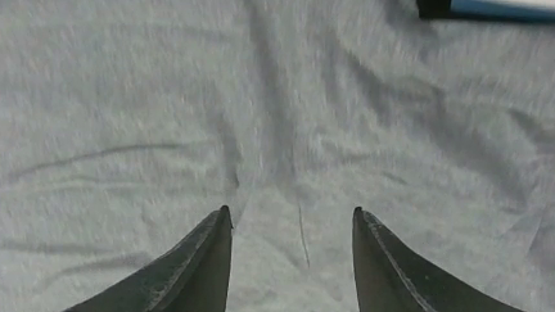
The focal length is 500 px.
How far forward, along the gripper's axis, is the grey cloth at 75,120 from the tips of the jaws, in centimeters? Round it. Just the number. 17
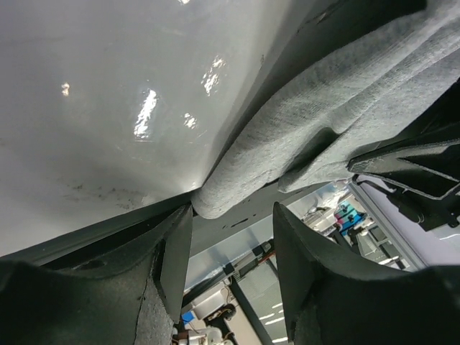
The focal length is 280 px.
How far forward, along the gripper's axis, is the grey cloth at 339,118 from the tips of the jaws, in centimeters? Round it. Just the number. 3
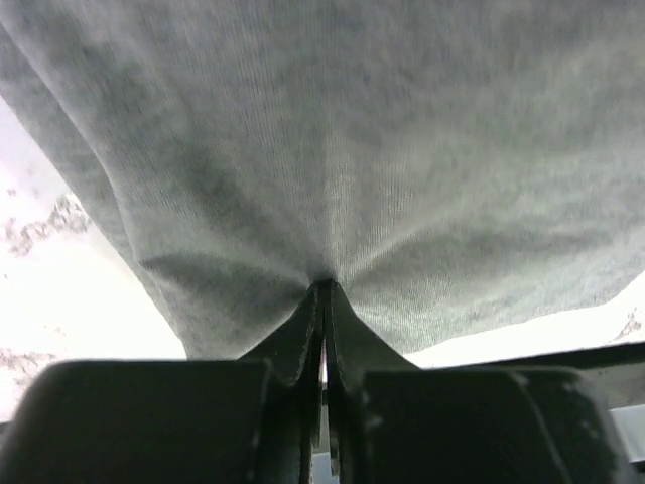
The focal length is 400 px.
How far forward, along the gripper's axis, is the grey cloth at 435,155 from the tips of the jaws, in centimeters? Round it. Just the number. 1
